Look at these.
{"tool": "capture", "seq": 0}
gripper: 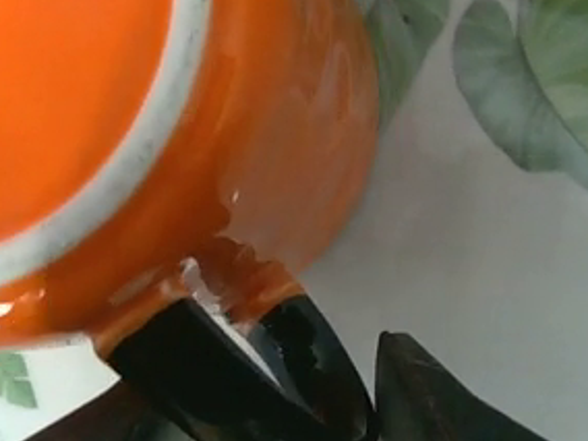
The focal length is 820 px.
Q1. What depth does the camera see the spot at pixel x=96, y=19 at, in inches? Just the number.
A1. 3.4

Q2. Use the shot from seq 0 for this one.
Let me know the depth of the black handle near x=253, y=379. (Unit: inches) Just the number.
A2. 3.8

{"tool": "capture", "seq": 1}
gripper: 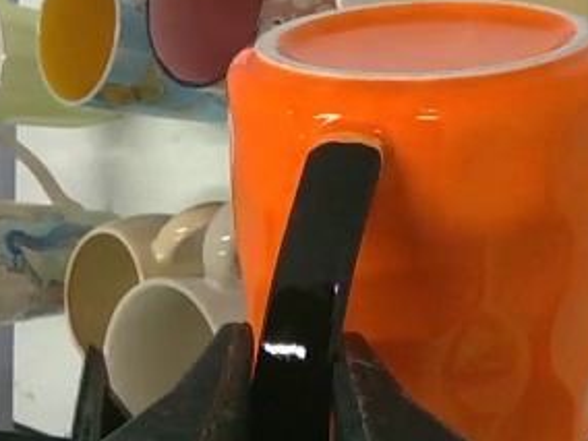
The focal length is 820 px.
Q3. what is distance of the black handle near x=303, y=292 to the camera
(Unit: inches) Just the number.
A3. 4.8

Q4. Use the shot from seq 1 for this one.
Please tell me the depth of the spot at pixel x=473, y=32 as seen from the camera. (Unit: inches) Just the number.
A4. 7.0

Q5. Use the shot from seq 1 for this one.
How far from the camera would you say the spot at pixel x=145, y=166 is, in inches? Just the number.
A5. 23.4

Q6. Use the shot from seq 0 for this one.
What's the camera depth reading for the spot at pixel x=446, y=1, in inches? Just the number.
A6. 6.3

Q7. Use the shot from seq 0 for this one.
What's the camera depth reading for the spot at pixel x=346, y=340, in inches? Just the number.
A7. 6.8

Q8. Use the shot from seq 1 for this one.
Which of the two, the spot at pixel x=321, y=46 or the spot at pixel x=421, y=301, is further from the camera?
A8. spot at pixel x=321, y=46

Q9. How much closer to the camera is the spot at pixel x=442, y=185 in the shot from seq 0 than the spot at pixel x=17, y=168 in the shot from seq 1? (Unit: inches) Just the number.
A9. 22.0

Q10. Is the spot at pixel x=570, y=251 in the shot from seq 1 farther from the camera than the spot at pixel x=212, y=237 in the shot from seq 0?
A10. yes

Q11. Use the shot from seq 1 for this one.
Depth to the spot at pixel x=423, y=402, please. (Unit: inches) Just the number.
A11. 6.1

